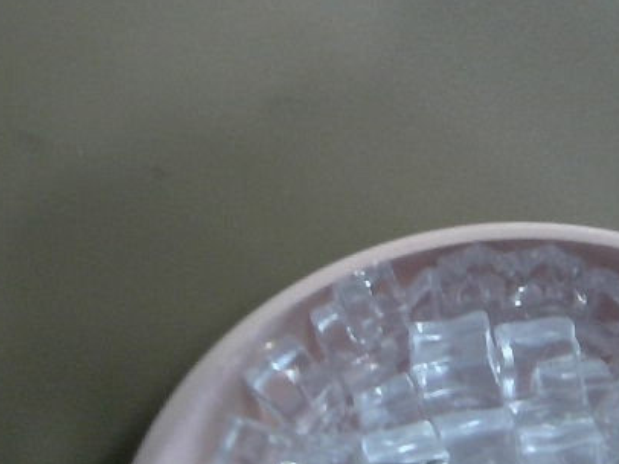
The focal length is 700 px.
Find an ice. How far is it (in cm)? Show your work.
Position in the image: (452, 350)
Edges: (447, 320), (459, 408)
Size in the image = sqrt((459 - 447)^2 + (408 - 320)^2) = 89 px
True size ≈ 2.5 cm
Distance from the camera = focal length * true size / size in the image = 700 * 2.5 / 89 = 19.7 cm
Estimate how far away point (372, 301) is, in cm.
21.0
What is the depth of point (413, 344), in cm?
20.9
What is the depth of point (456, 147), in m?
0.255
